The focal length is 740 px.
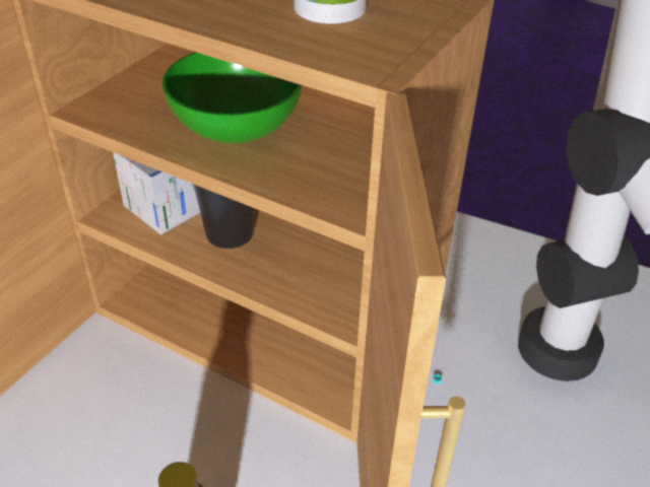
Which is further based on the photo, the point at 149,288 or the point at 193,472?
the point at 149,288

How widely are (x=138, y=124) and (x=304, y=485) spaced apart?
0.391 meters

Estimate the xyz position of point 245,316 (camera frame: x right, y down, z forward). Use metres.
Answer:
(-0.096, 0.087, 0.894)

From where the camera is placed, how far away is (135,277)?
0.940 meters

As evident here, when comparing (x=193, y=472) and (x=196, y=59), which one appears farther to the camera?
(x=196, y=59)

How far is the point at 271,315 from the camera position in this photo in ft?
2.382

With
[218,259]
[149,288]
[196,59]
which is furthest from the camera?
[149,288]

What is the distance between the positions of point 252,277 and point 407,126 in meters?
0.325

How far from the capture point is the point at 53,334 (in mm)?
855

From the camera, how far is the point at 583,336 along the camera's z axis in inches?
32.53

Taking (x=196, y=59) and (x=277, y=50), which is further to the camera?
(x=196, y=59)

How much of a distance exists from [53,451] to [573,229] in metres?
0.579

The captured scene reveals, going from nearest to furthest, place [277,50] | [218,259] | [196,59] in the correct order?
1. [277,50]
2. [196,59]
3. [218,259]

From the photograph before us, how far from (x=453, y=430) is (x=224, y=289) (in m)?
0.316

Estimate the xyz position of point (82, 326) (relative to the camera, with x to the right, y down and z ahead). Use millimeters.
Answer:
(-292, 100, 897)

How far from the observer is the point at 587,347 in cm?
84.2

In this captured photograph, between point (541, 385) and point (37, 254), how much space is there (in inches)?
22.57

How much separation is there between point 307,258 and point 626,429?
39.1 cm

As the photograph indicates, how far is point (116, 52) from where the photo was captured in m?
0.772

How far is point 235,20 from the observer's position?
0.580m

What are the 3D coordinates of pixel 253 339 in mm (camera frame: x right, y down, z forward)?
(-83, 112, 867)

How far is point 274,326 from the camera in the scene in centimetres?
88.3

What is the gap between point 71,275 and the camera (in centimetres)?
84.6
